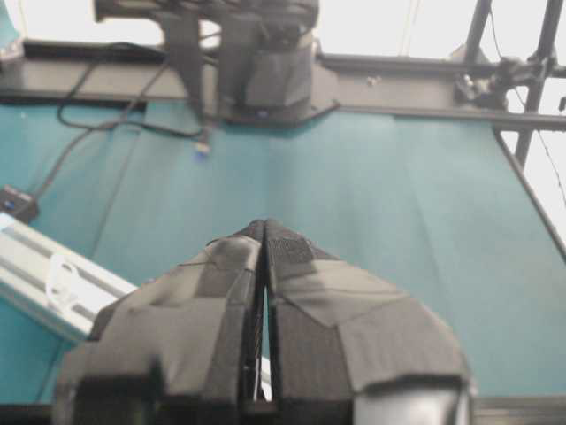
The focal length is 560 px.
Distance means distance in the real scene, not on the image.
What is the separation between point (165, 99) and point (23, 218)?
29.5 cm

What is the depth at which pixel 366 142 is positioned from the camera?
2.370ft

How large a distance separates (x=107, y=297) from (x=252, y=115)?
0.349 meters

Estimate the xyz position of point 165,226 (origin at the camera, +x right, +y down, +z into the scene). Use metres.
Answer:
(-0.109, 0.018, 0.577)

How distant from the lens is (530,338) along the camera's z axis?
19.12 inches

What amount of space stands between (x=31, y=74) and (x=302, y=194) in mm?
468

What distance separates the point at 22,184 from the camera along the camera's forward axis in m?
0.620

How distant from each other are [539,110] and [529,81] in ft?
0.145

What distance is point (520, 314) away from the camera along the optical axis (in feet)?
1.663

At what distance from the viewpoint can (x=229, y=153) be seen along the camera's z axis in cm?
68.5

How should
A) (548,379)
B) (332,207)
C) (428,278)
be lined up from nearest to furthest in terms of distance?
(548,379) < (428,278) < (332,207)

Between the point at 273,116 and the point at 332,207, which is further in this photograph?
the point at 273,116

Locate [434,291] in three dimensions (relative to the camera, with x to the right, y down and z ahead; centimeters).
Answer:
(15.2, 7.8, 52.5)

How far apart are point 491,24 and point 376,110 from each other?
10.09 inches

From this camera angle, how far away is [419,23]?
1435 mm

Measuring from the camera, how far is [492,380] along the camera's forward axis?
17.75 inches

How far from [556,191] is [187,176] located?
1.423 ft

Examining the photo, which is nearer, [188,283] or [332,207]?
[188,283]

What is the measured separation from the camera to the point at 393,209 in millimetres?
618

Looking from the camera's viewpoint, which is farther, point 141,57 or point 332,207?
point 141,57

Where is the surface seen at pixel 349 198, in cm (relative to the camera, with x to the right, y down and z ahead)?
(8.7, -1.1, 63.0)

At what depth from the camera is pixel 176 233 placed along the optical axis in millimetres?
570

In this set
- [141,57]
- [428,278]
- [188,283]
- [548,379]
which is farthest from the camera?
[141,57]
